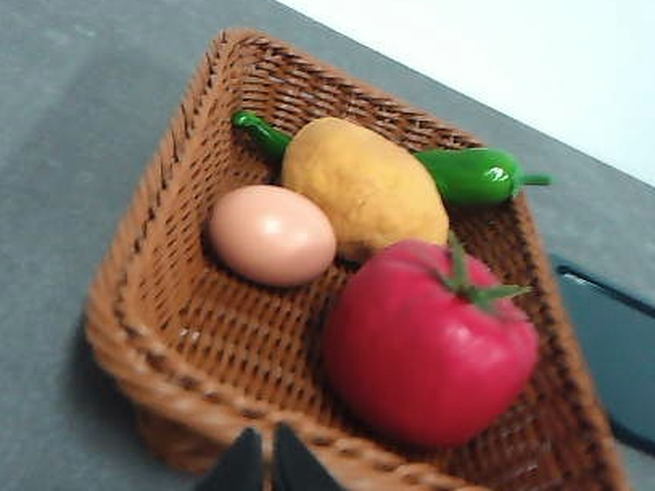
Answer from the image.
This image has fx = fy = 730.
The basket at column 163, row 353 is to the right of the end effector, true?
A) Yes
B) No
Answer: B
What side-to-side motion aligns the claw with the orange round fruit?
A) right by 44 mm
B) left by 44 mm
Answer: A
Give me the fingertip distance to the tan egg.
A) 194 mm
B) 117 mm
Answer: A
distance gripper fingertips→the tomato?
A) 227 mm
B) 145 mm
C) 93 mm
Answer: B
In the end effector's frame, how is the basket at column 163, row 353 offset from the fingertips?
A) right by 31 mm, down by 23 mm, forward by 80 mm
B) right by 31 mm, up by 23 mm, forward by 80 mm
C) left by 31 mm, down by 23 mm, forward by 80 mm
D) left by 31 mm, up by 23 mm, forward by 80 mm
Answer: C
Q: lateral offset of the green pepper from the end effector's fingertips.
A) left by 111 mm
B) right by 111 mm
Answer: B
